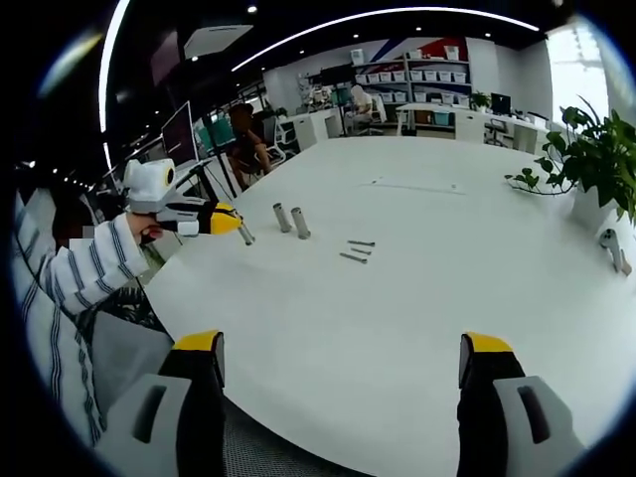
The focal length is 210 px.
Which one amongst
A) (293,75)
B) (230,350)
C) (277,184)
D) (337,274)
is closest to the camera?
(230,350)

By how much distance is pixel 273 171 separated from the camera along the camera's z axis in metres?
0.848

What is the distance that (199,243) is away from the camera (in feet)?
1.689

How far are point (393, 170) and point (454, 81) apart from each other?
4830 millimetres

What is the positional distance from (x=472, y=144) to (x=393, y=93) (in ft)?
14.810

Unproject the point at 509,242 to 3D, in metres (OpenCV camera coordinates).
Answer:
(0.339, 0.000, 0.296)

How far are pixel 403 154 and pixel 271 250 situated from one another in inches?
24.30

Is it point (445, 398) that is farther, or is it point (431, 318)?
point (431, 318)

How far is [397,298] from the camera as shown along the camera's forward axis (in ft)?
0.917

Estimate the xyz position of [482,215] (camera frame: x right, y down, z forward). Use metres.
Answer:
(0.330, -0.061, 0.373)

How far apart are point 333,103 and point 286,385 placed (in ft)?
14.431

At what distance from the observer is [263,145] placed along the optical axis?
2.057m

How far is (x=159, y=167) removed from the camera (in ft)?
0.645

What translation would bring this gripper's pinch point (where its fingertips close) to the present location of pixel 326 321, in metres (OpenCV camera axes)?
(-0.011, 0.046, 0.149)

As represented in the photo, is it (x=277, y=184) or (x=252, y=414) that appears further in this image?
(x=277, y=184)

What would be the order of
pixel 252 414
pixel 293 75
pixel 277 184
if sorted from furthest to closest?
pixel 293 75 > pixel 277 184 > pixel 252 414

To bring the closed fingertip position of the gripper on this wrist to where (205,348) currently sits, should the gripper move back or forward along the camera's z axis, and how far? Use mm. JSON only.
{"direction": "back", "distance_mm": 46}

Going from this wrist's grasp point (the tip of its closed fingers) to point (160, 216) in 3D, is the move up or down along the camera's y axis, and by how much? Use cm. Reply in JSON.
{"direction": "up", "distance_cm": 9.9}

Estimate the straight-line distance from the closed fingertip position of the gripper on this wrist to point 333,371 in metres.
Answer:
0.130

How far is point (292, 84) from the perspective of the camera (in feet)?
14.382

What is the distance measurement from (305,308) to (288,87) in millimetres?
6042

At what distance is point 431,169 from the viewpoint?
58.1 cm

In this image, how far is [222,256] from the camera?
44.2 cm

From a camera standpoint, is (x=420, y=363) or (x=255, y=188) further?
(x=255, y=188)

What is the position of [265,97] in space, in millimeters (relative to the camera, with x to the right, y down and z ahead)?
(-1806, -3965, 4532)

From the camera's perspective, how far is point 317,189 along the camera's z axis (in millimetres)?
604

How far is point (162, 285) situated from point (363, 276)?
0.498m
